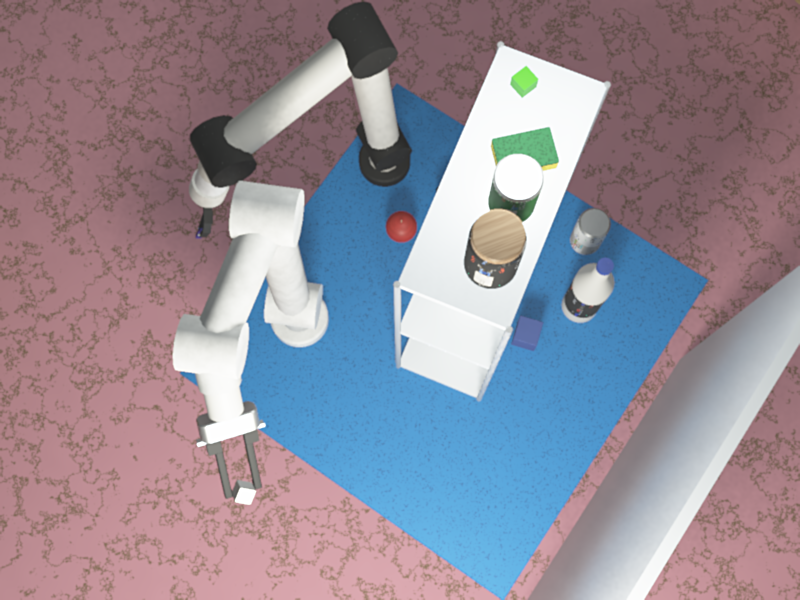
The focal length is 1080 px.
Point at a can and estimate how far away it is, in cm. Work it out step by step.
Position in the image: (516, 186)
Endpoints: (506, 210), (526, 156)
Span in the image = √((526 − 506)² + (210 − 156)²) = 58 px
Physical span ≈ 8.2 cm
Distance from the camera = focal length × physical span / span in the image = 1080 × 8.2 / 58 = 152.7 cm
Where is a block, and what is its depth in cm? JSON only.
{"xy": [243, 491], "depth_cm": 183.2}
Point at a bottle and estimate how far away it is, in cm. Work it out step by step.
Position in the image: (588, 291)
Endpoints: (574, 278), (605, 299)
Span in the image = √((605 − 574)² + (299 − 278)²) = 37 px
Physical span ≈ 7.1 cm
Distance from the camera = focal length × physical span / span in the image = 1080 × 7.1 / 37 = 207.2 cm
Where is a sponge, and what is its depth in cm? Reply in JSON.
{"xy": [528, 145], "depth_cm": 165.5}
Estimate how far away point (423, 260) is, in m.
1.64
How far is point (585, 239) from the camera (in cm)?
222.4
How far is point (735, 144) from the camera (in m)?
3.04
